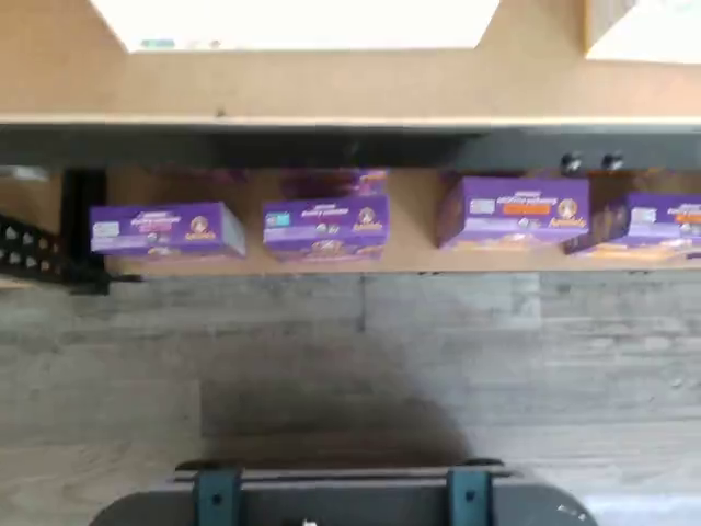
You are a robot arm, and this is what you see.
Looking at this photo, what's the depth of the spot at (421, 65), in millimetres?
about 273 millimetres
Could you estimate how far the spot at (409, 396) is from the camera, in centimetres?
about 97.8 centimetres
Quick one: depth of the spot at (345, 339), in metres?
about 0.984 metres
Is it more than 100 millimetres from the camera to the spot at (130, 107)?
yes
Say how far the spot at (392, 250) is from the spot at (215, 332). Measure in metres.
about 0.293 metres
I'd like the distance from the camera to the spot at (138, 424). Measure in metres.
about 0.967 metres
